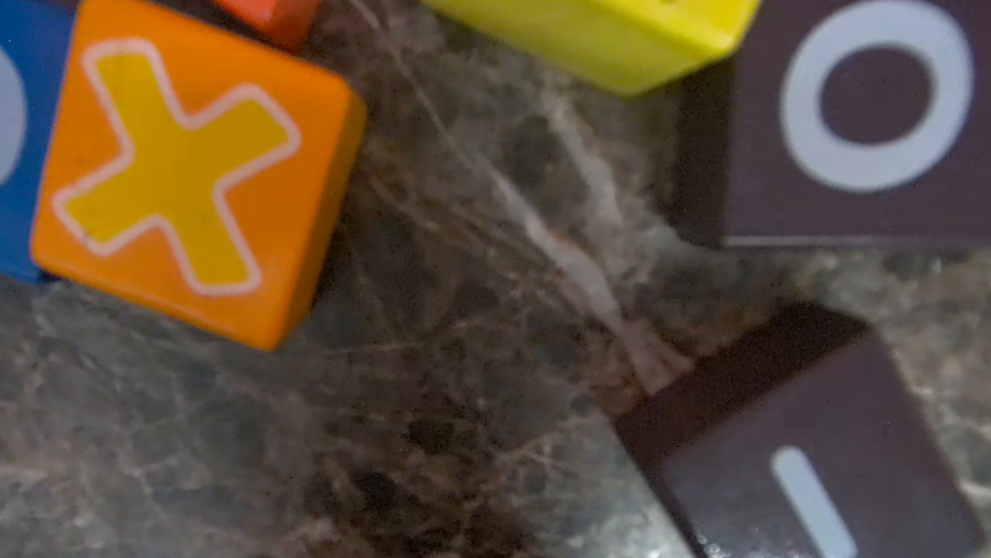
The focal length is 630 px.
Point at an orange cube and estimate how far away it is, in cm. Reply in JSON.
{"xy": [205, 135], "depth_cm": 6.4}
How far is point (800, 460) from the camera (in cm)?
7.2
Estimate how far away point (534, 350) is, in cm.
8.6
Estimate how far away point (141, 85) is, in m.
0.064
